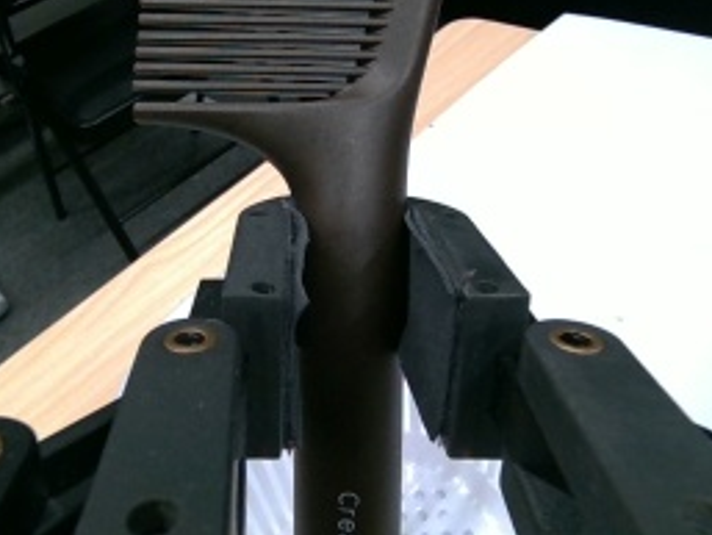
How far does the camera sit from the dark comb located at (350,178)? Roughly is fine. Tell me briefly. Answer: Looks like 91 mm.
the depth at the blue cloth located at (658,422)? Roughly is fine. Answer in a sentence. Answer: I can't tell, because I don't see any blue cloth.
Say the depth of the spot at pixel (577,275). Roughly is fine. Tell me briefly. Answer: About 320 mm from the camera.
